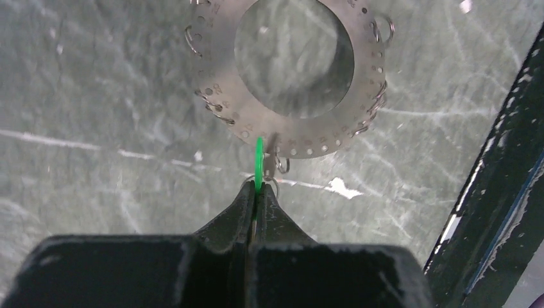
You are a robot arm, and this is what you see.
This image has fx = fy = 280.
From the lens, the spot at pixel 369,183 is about 0.26 m away.
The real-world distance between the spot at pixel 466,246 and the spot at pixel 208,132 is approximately 0.29 m.
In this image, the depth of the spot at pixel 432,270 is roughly 0.30 m.
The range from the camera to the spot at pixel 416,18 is 0.21 m.
